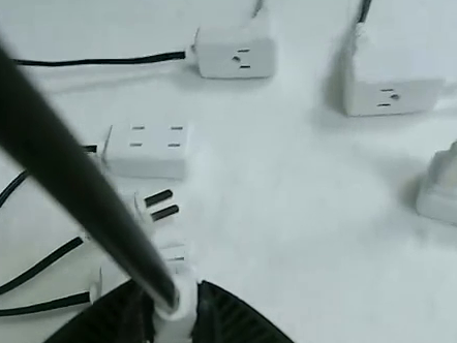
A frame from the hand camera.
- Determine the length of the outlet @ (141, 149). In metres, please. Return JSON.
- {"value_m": 0.046}
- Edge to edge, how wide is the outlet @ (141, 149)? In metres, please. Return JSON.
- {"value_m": 0.030}
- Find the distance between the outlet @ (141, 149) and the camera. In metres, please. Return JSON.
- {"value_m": 0.254}
